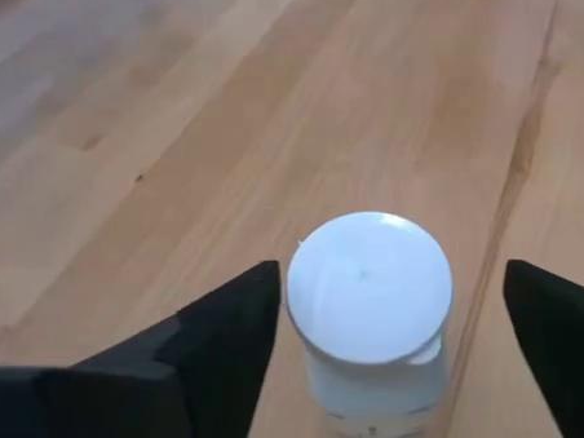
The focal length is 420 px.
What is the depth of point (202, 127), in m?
0.25
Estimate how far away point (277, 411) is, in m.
0.16
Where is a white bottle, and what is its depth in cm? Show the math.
Pixel: (370, 277)
Endpoints: (295, 324), (443, 324)
Apparent size = 443 − 295 = 148 px
True size ≈ 3.3 cm
Distance = focal length × true size / apparent size = 420 × 3.3 / 148 = 9.4 cm
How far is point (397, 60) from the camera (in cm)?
27.3
